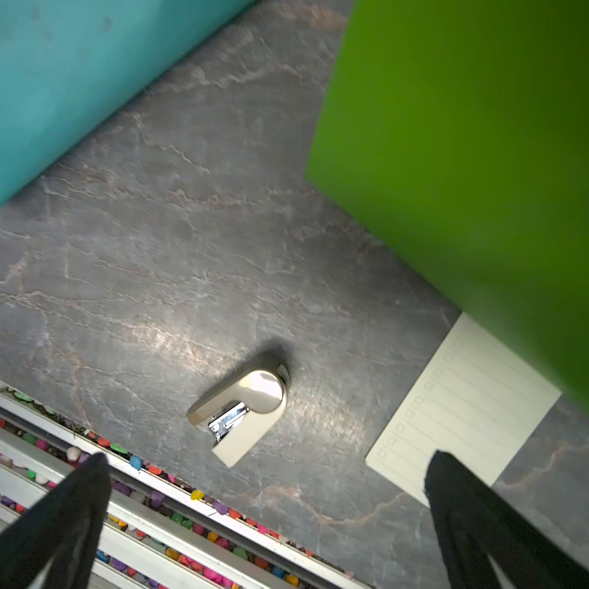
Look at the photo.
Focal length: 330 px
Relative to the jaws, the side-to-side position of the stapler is 1.8 centimeters left.
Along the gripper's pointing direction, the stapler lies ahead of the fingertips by 8.8 centimeters.
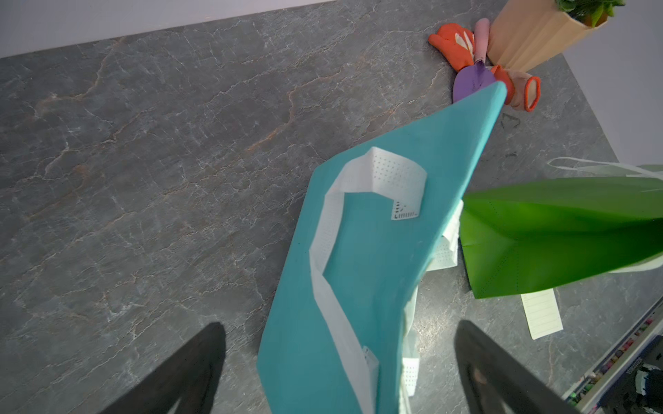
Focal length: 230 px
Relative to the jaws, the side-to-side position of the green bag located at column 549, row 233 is 24.9 centimeters right.
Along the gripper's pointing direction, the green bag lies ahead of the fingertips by 16.3 centimeters.
